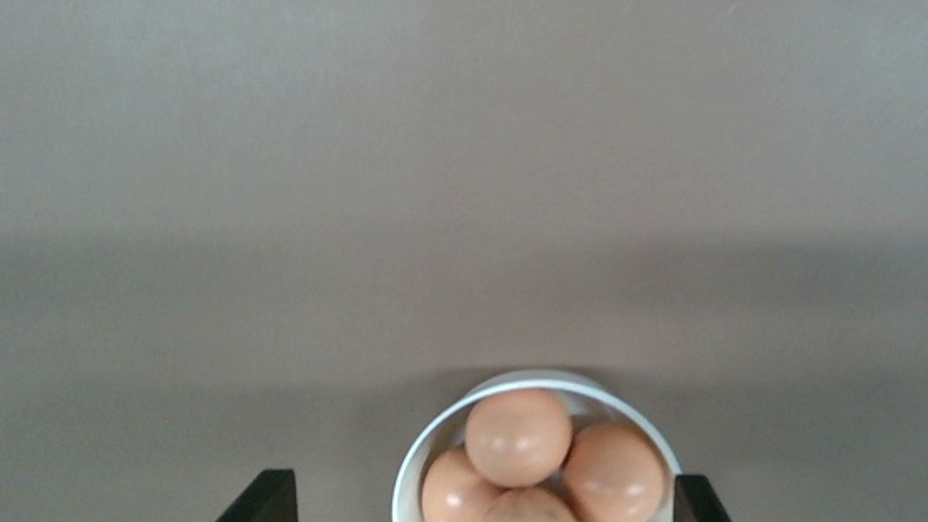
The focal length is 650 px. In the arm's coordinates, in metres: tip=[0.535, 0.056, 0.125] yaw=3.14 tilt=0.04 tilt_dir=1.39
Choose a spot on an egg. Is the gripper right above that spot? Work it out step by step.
Egg: pixel (518, 436)
Spot straight below the gripper: (508, 342)
Error right in the image ≈ 0.005 m
Error up in the image ≈ -0.021 m
Image right, in the arm's axes = (cos(yaw), sin(yaw)) = (cos(3.14), sin(3.14)) = (-1.000, 0.002)
Image up, in the arm's axes = (-sin(yaw), cos(yaw)) = (-0.002, -1.000)
Move = error right × image right + error up × image up = 0.005 × (-1.000, 0.002) + (-0.021) × (-0.002, -1.000) = (-0.005, 0.021) m
Goal = tip + move = (0.535, 0.056) + (-0.005, 0.021) = (0.530, 0.077) m
Length of the move = √((-0.005)² + 0.021²) = 0.022 m
Lined up (within 0.02 m)? 0.022 ≥ 0.02, so no
